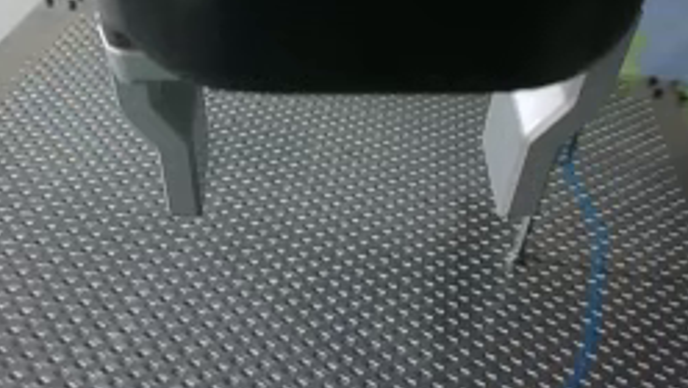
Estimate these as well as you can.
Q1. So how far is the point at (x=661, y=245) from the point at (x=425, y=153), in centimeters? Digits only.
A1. 24.0

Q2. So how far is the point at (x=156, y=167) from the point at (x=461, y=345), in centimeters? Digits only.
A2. 33.7

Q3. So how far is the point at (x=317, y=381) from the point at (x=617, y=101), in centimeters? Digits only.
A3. 59.0

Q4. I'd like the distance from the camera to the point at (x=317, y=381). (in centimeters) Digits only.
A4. 62.6

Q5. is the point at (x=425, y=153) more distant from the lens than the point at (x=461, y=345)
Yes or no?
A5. yes

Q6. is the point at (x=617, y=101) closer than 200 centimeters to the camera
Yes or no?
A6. yes

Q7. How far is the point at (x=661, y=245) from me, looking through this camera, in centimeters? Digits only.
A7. 81.4

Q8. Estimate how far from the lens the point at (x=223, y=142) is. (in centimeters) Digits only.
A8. 85.5

